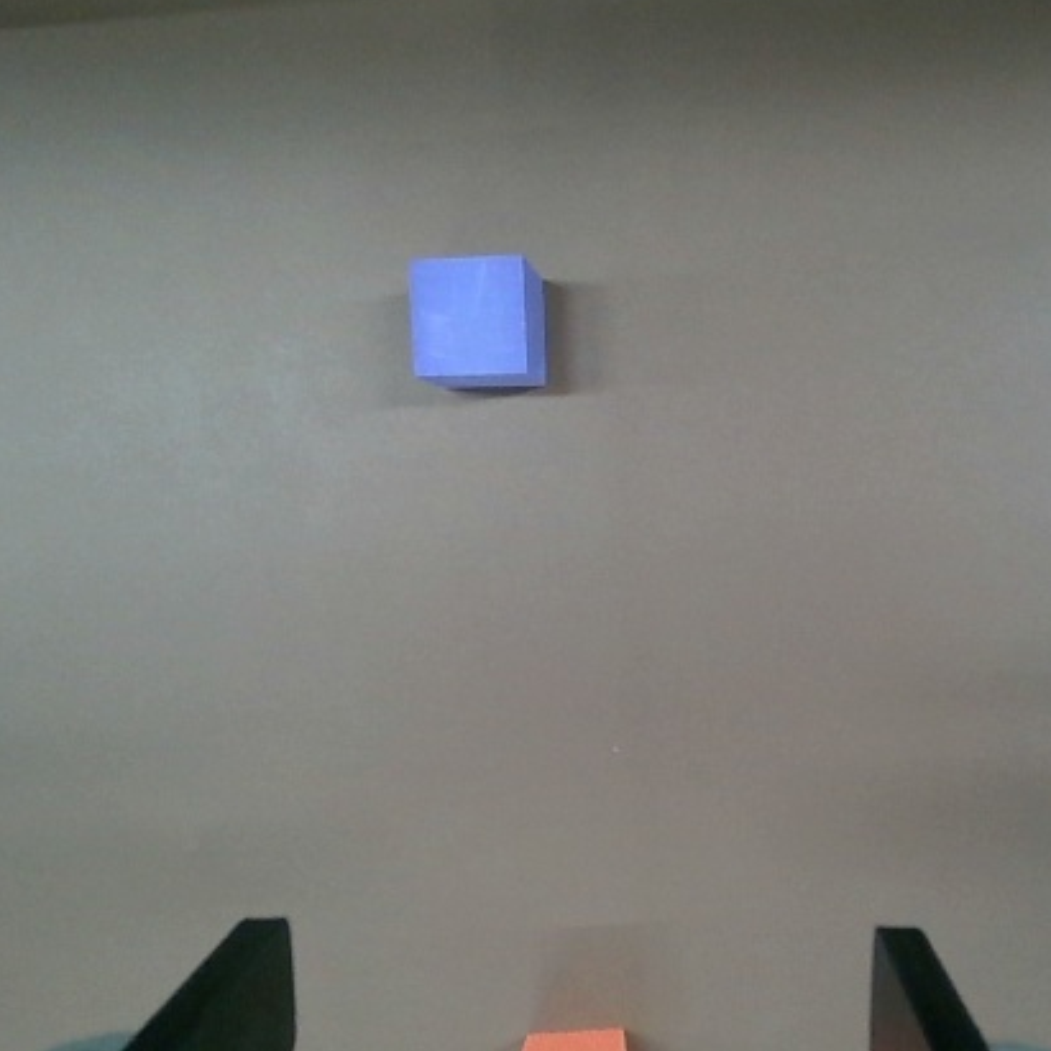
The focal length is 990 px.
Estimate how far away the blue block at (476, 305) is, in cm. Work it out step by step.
Physical span: about 6.5 cm
Endpoints: (475, 255), (480, 386)
Span in the image = sqrt((480 - 475)^2 + (386 - 255)^2) = 131 px
Distance from the camera = focal length * physical span / span in the image = 990 * 6.5 / 131 = 49.1 cm
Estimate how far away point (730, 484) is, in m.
0.567
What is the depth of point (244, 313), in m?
0.570
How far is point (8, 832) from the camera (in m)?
0.609
